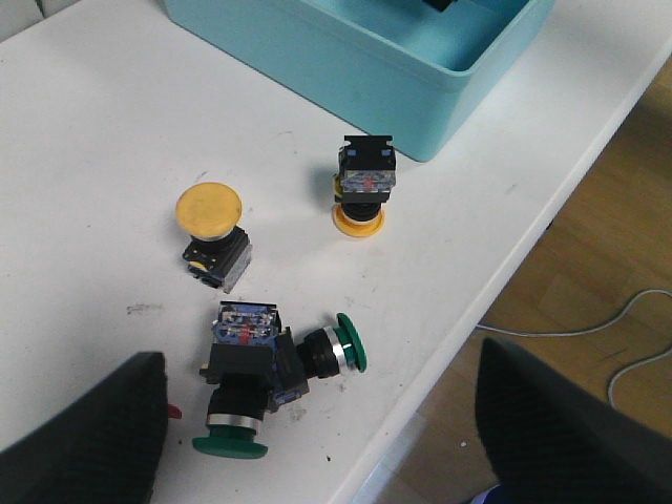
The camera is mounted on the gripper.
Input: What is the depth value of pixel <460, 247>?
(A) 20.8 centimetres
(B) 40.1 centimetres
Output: B
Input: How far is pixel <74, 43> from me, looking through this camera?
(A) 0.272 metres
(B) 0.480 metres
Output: B
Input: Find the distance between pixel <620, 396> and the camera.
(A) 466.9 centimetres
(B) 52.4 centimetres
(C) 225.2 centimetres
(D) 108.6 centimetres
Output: D
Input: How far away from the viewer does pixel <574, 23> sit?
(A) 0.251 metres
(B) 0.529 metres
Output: B
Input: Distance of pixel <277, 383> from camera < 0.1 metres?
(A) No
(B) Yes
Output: A
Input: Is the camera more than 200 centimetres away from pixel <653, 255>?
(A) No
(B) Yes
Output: A
